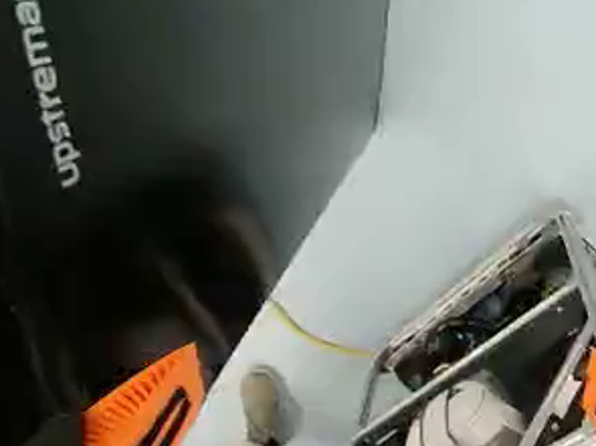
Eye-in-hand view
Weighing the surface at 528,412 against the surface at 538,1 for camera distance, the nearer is the surface at 528,412.
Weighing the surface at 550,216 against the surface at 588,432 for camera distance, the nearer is the surface at 588,432.
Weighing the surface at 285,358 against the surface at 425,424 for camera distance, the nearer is the surface at 425,424.
